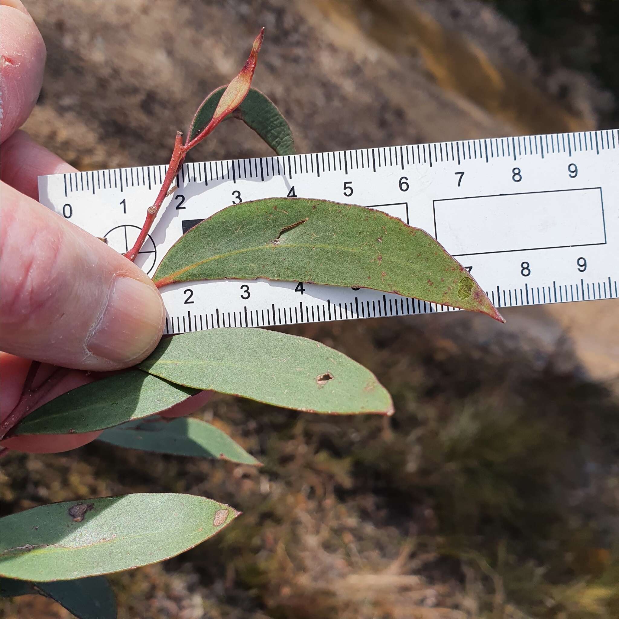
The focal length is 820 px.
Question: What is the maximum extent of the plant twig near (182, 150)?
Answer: around 4.5 cm

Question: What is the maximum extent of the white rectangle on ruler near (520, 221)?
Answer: around 3.1 cm

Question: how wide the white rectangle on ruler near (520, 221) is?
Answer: around 1.0 cm

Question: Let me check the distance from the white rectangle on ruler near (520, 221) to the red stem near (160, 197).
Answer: around 6.6 cm

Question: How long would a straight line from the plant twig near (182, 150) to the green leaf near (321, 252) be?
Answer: around 3.1 cm

